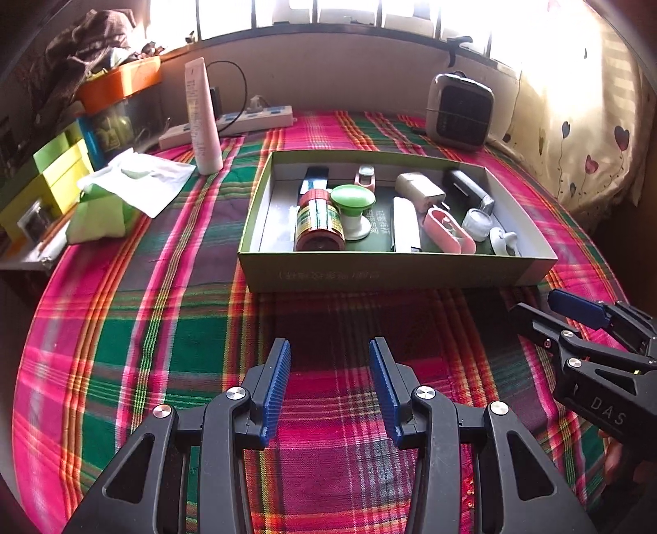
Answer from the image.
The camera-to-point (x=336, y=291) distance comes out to 160 millimetres.
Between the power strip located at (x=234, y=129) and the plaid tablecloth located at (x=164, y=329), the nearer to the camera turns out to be the plaid tablecloth.
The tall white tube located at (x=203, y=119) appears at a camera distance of 213 millimetres.
